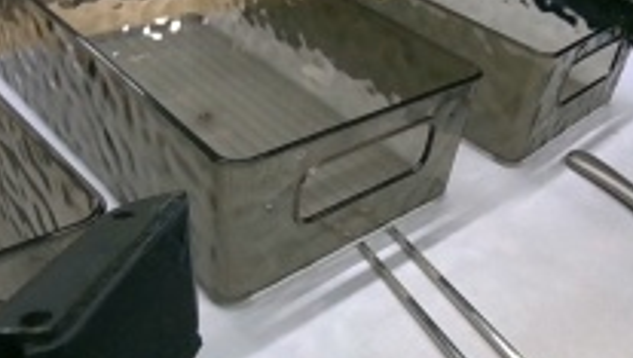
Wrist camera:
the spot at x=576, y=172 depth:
39.9 centimeters
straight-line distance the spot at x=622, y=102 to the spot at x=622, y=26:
8.1 centimeters
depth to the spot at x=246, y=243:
26.7 centimeters
